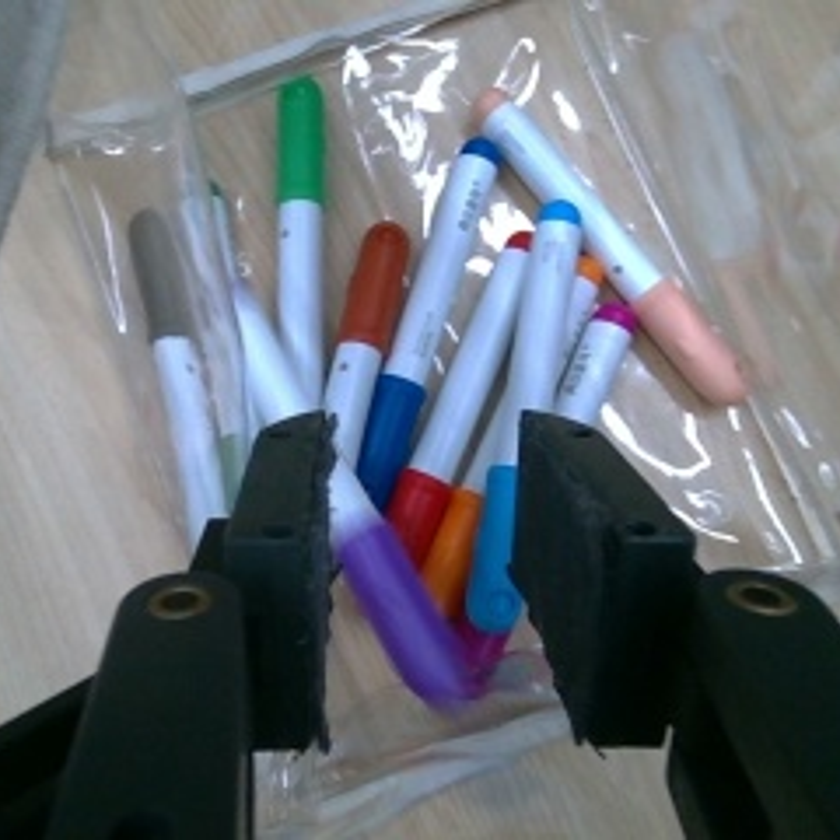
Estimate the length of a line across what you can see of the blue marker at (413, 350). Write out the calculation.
Actual size: about 12.5 cm
Opposite edges: (369, 495), (480, 137)
Size in pixels = sqrt((480 - 369)^2 + (495 - 137)^2) = 375 px
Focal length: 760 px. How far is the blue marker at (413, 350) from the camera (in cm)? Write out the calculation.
Distance = focal length * actual size / size in pixels = 760 * 12.5 / 375 = 25.3 cm
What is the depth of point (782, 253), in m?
0.268
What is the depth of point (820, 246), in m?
0.269
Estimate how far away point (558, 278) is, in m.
0.248
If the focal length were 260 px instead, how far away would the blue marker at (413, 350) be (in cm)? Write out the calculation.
Distance = focal length * actual size / size in pixels = 260 * 12.5 / 375 = 8.7 cm
